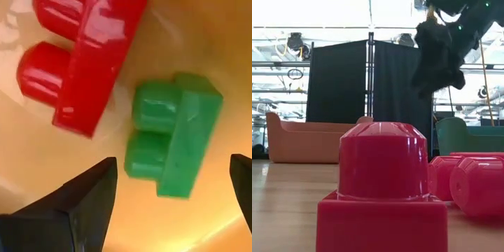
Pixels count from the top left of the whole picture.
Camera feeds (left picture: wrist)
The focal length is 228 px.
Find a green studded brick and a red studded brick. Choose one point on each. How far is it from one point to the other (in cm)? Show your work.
Green studded brick: pixel (173, 133), depth ≈ 11.1 cm
Red studded brick: pixel (80, 59), depth ≈ 8.6 cm
Difference in the image plane ≈ 4.8 cm
Depth difference = 11.1 − 8.6 = 2.5 cm
Total distance = √(difference in the image plane² + depth difference²) = √(4.8² + 2.5²) = 5.4 cm
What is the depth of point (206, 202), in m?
0.188
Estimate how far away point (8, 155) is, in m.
0.141
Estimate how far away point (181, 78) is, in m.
0.120
